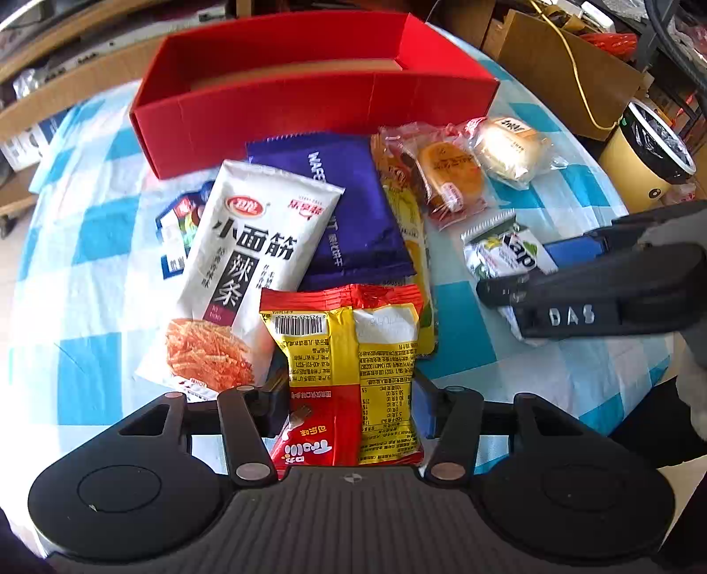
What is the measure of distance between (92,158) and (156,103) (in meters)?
0.14

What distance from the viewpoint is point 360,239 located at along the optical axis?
0.572ft

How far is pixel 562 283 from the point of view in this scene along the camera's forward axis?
0.10m

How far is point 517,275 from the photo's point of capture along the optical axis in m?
0.16

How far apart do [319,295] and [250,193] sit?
0.07 metres

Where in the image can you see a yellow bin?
(641, 163)

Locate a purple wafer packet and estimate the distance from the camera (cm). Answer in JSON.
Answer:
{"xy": [354, 207], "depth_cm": 17.6}

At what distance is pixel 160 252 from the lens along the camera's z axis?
0.611 ft

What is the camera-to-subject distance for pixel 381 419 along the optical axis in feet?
0.42

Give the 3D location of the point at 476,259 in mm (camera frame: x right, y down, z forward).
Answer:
(75, -23, 191)

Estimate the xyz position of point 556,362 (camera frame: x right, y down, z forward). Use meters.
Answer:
(0.135, 0.043, 0.186)

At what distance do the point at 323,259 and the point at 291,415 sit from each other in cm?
8.2

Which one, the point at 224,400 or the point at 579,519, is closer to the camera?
the point at 579,519

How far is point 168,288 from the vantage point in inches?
6.92

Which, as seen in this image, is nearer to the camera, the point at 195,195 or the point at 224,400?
the point at 224,400

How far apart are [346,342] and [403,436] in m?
0.05

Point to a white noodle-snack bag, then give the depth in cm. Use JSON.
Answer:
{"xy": [252, 264], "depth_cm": 15.4}

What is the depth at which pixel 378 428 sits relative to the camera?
0.13 m

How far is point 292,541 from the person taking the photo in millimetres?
42

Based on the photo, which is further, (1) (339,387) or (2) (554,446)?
(1) (339,387)

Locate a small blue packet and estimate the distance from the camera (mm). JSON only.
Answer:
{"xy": [177, 224], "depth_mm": 185}
